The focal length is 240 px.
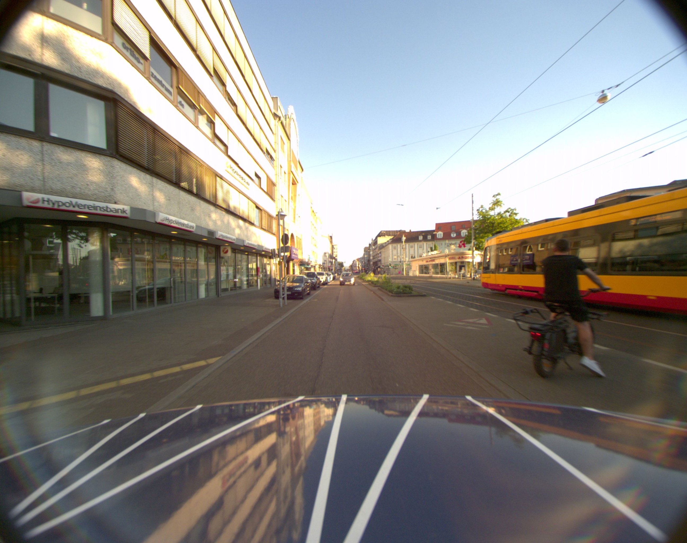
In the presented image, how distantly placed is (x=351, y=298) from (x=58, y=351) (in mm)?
11467

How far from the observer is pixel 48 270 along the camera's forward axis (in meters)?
10.8

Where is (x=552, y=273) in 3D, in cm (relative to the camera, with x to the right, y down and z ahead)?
(285, -1, 330)

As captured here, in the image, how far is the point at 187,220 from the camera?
411 inches

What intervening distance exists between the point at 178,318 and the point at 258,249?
335 inches

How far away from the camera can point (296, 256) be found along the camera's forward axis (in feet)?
104

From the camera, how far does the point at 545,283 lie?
335cm

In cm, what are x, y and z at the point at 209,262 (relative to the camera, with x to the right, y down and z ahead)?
(-770, -70, 1374)

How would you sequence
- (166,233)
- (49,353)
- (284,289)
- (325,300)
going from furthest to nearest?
(325,300)
(284,289)
(166,233)
(49,353)

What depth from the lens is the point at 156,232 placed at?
855 cm

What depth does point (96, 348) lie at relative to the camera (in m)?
5.33

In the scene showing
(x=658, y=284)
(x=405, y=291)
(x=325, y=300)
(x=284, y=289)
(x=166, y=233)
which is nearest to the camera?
(x=658, y=284)

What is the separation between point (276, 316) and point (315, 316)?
4.96ft

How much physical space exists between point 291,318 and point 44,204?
22.9ft

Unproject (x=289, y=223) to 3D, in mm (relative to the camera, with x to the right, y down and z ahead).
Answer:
(-6715, -6234, 29432)

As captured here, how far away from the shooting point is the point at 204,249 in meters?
13.7

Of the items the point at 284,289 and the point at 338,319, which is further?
the point at 284,289

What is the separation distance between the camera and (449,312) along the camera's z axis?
867 cm

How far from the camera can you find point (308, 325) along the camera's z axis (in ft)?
24.8

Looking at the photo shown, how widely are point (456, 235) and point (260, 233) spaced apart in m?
73.1

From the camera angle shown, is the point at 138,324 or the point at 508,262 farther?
the point at 508,262

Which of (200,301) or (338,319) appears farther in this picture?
(200,301)

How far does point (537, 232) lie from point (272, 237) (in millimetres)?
19427
